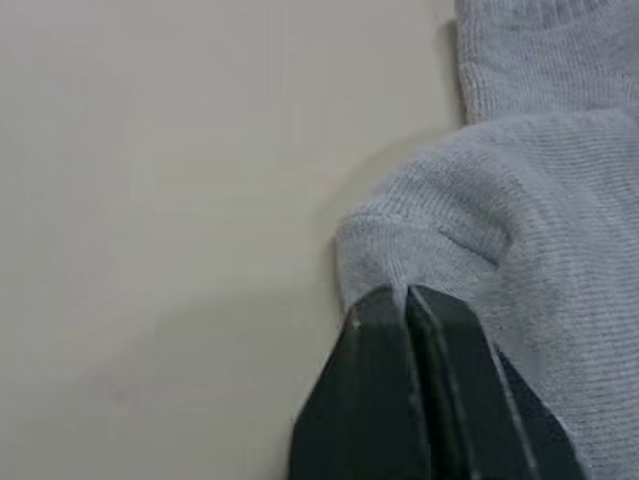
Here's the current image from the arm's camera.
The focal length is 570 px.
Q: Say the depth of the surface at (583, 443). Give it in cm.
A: 8.4
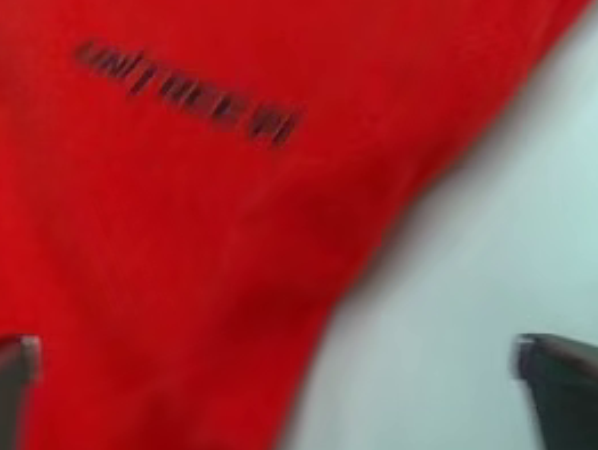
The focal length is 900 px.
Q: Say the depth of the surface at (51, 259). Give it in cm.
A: 18.2
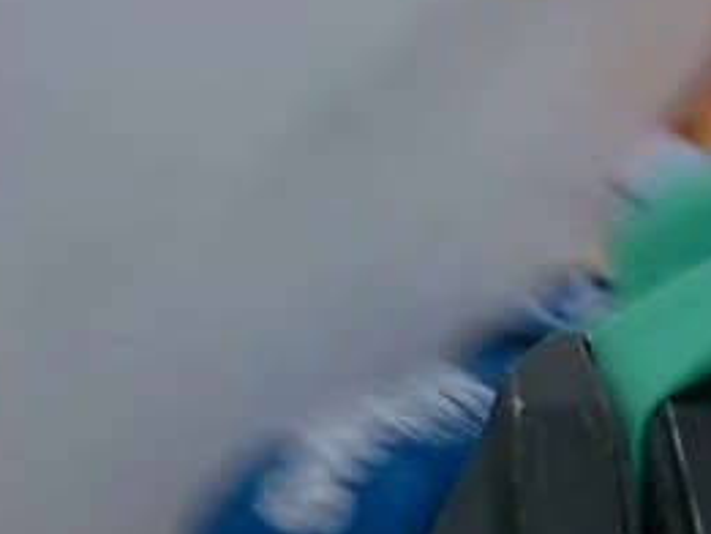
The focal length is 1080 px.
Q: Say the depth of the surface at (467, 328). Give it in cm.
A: 65.9
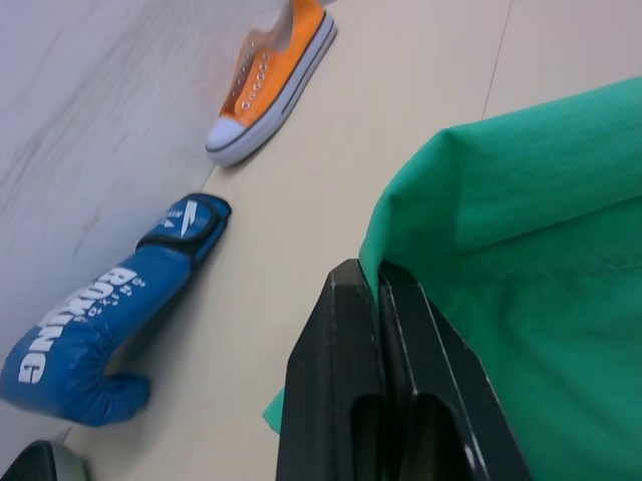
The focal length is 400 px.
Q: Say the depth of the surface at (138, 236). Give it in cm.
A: 51.1
